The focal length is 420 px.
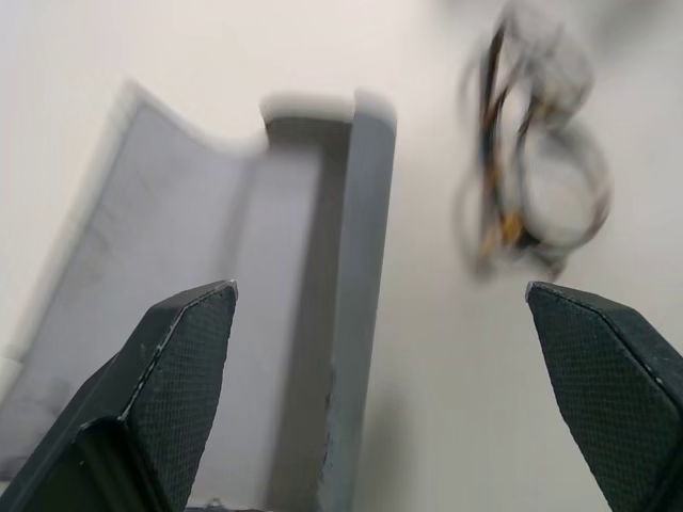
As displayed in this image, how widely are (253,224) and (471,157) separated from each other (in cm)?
10.3

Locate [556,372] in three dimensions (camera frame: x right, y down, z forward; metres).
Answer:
(0.046, 0.025, 0.089)

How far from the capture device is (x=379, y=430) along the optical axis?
0.14 m

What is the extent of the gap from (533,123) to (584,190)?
41 millimetres

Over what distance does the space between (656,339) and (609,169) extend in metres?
0.14

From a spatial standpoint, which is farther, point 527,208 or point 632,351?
point 527,208

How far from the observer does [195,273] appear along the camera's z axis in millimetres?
181

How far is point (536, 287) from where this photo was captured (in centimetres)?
10.0

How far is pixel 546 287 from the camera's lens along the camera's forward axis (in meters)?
0.10

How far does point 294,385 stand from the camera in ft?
0.51

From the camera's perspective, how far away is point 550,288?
0.09m

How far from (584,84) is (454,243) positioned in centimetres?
10.6

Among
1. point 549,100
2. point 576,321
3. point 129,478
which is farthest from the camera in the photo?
point 549,100

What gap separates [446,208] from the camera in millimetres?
181

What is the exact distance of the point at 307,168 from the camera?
198 millimetres

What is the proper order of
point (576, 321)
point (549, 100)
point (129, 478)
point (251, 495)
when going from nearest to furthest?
point (129, 478)
point (576, 321)
point (251, 495)
point (549, 100)

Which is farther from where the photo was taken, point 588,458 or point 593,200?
point 593,200

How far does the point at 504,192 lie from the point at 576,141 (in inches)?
1.69

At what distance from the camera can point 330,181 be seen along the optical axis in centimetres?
19.3

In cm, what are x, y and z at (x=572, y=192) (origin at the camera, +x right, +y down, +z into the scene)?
(9.8, -2.7, 17.7)

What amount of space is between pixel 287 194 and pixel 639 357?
15.4 cm

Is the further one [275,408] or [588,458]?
[275,408]

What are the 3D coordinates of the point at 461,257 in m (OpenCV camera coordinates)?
(0.048, 0.000, 0.170)
